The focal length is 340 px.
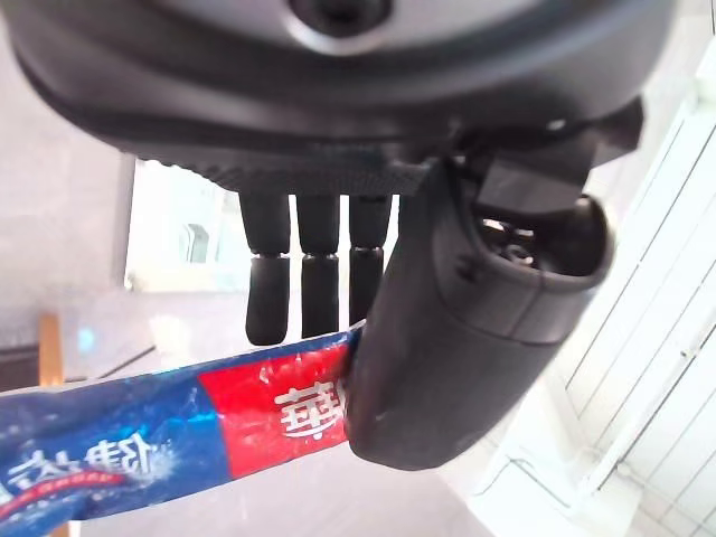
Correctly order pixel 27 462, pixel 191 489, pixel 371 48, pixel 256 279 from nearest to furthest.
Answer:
pixel 371 48, pixel 27 462, pixel 191 489, pixel 256 279

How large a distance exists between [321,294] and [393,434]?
7.5cm

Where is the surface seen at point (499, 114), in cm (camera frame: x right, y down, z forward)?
(1.9, -2.3, 4.6)

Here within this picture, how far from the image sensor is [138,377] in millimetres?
103

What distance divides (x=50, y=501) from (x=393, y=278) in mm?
107

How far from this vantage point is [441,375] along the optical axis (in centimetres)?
6.6

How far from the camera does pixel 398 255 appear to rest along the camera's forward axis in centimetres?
6.8

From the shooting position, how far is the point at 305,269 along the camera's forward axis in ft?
0.48

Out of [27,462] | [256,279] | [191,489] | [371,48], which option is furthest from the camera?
[256,279]

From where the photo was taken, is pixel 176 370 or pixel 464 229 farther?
pixel 176 370

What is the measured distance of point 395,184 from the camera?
6.6 cm

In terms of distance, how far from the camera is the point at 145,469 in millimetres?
95

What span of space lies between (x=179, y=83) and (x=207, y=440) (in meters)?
0.09

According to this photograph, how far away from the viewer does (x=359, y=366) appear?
0.295 feet

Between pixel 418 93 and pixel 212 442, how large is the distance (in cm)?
10.6

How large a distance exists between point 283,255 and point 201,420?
0.07 meters

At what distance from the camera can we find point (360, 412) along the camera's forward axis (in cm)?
8.9

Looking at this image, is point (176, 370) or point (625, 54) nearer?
point (625, 54)

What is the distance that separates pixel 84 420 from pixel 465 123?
0.11m

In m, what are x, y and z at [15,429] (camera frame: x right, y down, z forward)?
(-0.085, 0.036, 0.081)

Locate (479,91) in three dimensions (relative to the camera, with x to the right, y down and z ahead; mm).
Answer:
(15, -25, 43)

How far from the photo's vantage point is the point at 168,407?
3.76 inches
